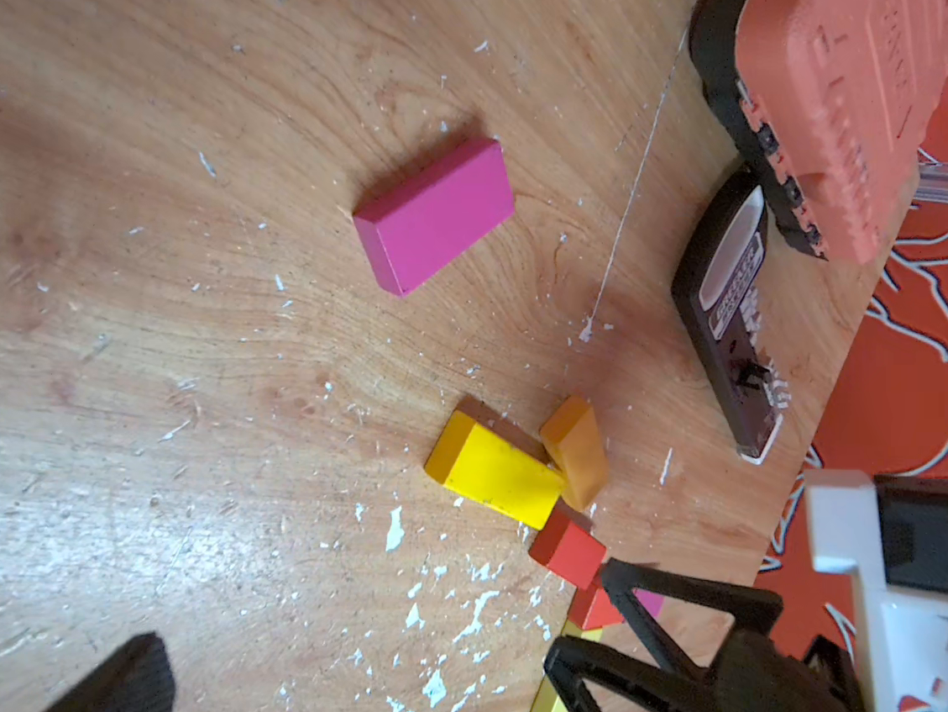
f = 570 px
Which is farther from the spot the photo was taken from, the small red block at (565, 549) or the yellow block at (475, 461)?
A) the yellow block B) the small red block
B

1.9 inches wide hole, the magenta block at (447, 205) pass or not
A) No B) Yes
B

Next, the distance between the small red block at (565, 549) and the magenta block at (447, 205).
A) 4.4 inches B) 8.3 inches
B

